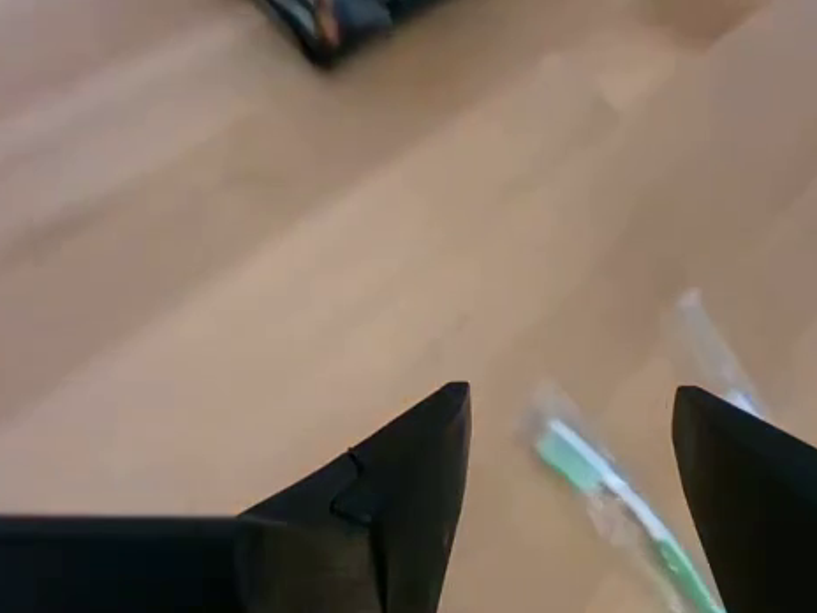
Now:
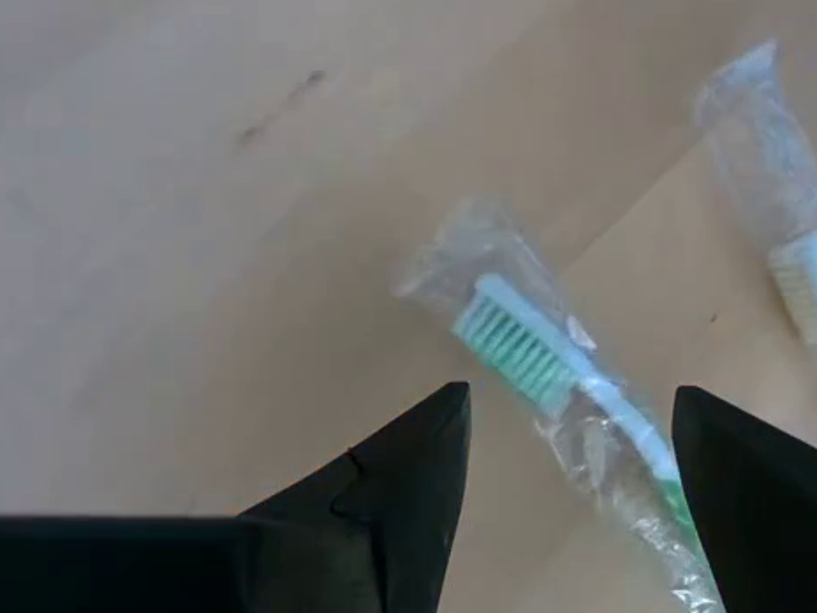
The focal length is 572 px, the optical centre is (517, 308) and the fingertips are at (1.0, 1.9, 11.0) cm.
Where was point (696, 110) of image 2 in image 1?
[661, 324]
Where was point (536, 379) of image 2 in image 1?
[581, 476]
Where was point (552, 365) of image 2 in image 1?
[590, 469]
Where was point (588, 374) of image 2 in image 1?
[609, 474]
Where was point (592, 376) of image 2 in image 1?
[611, 475]
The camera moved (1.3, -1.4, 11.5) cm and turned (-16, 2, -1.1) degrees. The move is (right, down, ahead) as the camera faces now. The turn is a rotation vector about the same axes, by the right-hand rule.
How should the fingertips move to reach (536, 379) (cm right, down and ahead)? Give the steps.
Same point in image 1: (581, 476)
Lens distortion: small
Corrected for the turn = (581, 476) rotated by (16, -2, 1.1) degrees = (557, 312)
Disparity in y = 312 - 379 = -67 px
Pixels from centre = 312 - 308 = 4 px
Depth = (focal length · move down - pixels from centre · move ahead) / disparity = (572 · (-1.4) - 4 · 11.5) / (-67) = (-800.8 - 46) / (-67) = -846.8 / (-67) = 12.6 cm
Right of the camera = (x - centre x) · depth / focal length = (536 - 517) · 12.6 / 572 = 0.4 cm
Down from the camera = (y - centre y) · depth / focal length = (379 - 308) · 12.6 / 572 = 1.6 cm
From the fingertips = (right, down, depth) - fingertips = (0.4, 1.6, 12.6) - (1.0, 1.9, 11.0) = (-0.6, -0.3, 1.6) cm
Between the fingers? no
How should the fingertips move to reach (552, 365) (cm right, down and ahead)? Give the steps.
Same point in image 1: (590, 469)
Lens distortion: small
Corrected for the turn = (590, 469) rotated by (16, -2, 1.1) degrees = (566, 306)
Disparity in y = 306 - 365 = -59 px
Pixels from centre = 306 - 308 = -2 px
Depth = (focal length · move down - pixels from centre · move ahead) / disparity = (572 · (-1.4) - (-2) · 11.5) / (-59) = (-800.8 - (-23)) / (-59) = -777.8 / (-59) = 13.2 cm
Right of the camera = (x - centre x) · depth / focal length = (552 - 517) · 13.2 / 572 = 0.8 cm
Down from the camera = (y - centre y) · depth / focal length = (365 - 308) · 13.2 / 572 = 1.3 cm
From the fingertips = (right, down, depth) - fingertips = (0.8, 1.3, 13.2) - (1.0, 1.9, 11.0) = (-0.2, -0.6, 2.2) cm
Between the fingers? no
